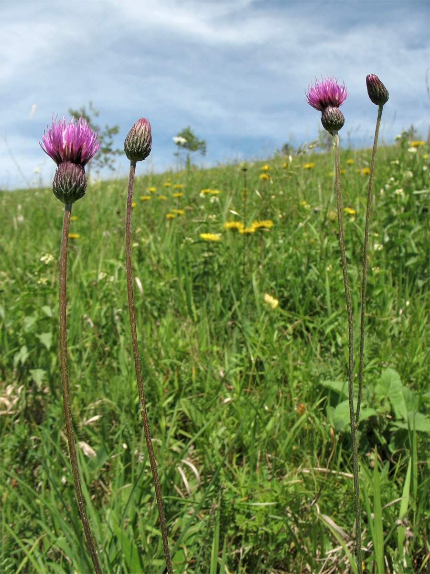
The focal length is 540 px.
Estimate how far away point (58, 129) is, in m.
0.301
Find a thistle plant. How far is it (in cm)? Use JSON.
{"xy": [333, 121], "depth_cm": 34.2}
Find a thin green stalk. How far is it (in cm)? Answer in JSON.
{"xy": [350, 364], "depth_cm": 33.0}
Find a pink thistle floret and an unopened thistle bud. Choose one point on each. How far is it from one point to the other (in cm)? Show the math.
Pink thistle floret: at (69, 141), depth ≈ 30.1 cm
Unopened thistle bud: at (138, 141), depth ≈ 29.3 cm
Offset in the image plane ≈ 3.9 cm
Depth offset = 30.1 - 29.3 = 0.8 cm
Straight-line distance = √(offset in the image plane² + depth offset²) = √(3.9² + 0.8²) = 4.0 cm
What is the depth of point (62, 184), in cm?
28.9
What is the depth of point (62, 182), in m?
0.289
